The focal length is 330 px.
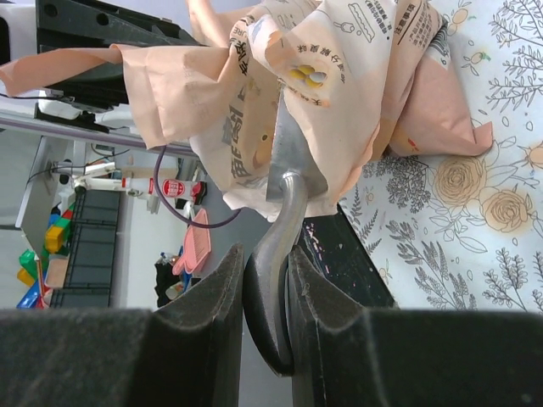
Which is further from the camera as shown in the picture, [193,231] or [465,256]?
[193,231]

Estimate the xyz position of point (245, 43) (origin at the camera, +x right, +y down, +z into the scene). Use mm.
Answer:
(-16, -100, 202)

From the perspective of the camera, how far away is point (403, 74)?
20.9 centimetres

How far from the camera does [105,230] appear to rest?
2.648 metres

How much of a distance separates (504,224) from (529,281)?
0.037 metres

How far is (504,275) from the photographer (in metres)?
0.207

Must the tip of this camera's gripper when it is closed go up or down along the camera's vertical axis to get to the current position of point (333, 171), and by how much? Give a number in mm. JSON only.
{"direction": "up", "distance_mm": 37}

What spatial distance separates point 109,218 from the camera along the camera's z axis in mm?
2748

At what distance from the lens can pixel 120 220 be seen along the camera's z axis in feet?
9.103

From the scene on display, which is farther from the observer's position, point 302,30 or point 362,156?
point 362,156

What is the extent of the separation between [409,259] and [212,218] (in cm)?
59.9

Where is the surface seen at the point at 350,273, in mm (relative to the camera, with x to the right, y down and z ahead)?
(81, 68, 341)

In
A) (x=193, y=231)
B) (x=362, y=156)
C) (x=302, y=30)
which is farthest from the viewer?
(x=193, y=231)

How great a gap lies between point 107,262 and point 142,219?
1.710 feet

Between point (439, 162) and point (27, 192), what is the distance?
34.22 inches

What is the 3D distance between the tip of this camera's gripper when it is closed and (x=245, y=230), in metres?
0.463

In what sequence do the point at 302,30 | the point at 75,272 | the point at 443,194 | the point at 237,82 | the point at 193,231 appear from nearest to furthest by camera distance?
the point at 302,30 < the point at 237,82 < the point at 443,194 < the point at 193,231 < the point at 75,272

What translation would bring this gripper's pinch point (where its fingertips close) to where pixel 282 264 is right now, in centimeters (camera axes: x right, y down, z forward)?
(0.5, 0.3, -2.3)

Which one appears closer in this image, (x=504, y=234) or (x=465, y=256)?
(x=504, y=234)

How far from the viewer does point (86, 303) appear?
2.182m

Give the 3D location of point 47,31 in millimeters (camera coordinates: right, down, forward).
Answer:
(-156, -122, 229)

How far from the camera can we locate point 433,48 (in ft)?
0.707

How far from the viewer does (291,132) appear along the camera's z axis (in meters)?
0.163

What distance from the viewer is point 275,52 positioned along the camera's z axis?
0.519ft

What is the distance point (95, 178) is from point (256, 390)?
1251 mm

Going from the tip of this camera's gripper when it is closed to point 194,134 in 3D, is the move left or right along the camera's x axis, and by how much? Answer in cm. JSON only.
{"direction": "left", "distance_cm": 4.7}
